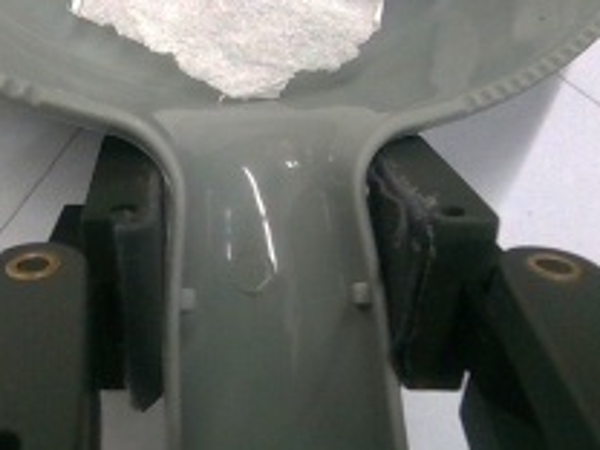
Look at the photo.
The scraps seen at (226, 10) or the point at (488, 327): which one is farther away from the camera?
The scraps seen at (226, 10) is further.

